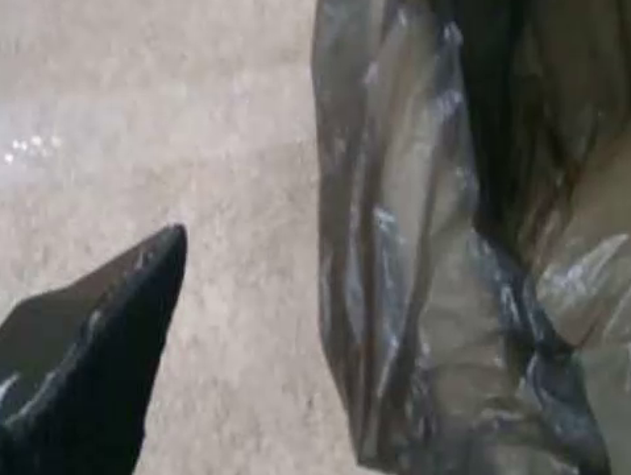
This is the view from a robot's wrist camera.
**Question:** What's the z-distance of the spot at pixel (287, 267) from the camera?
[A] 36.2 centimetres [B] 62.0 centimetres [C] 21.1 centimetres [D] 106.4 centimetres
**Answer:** A

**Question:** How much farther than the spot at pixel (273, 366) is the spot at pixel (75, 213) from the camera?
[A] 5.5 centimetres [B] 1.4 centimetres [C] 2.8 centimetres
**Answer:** A

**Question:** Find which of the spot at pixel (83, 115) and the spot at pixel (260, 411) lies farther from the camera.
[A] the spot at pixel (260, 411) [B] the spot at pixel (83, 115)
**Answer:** B

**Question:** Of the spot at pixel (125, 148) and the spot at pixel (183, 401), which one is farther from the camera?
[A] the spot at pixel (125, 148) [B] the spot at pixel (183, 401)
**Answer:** A

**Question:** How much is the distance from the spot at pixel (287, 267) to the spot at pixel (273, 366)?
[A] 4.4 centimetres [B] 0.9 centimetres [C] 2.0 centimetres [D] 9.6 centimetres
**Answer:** A

